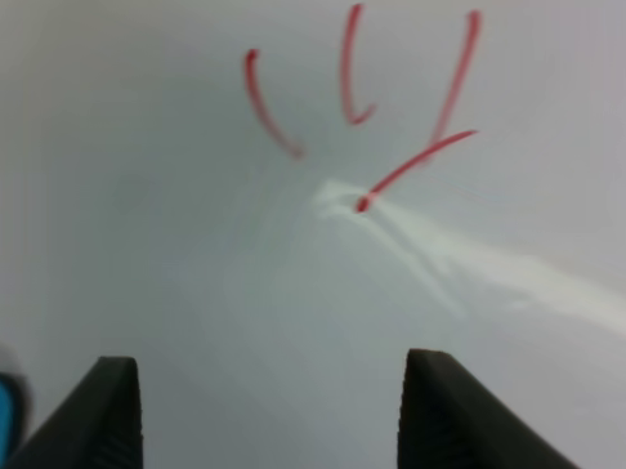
Input: the whiteboard at [66, 190] less than 9 centimetres from the end effector fingertips
Output: No
